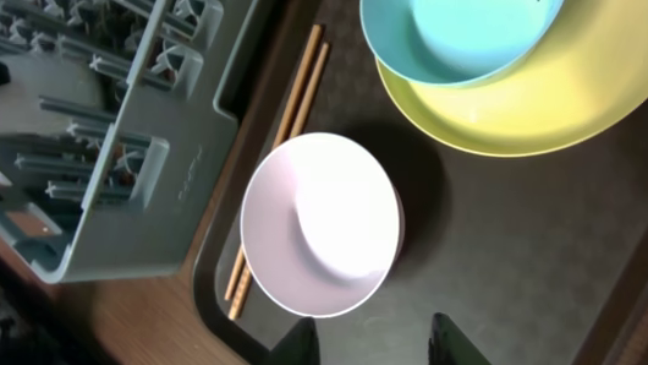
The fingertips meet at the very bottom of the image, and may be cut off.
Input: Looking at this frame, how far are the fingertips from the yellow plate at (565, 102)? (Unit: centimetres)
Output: approximately 21.1 cm
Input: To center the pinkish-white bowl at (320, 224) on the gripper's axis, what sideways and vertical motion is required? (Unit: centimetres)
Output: 3.6 cm left and 7.0 cm down
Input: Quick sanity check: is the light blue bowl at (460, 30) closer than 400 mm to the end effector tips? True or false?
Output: true
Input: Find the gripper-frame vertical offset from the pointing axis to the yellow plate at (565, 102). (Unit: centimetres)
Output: 2.8 cm up
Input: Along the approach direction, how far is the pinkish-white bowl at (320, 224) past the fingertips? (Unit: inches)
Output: approximately 7.8 in
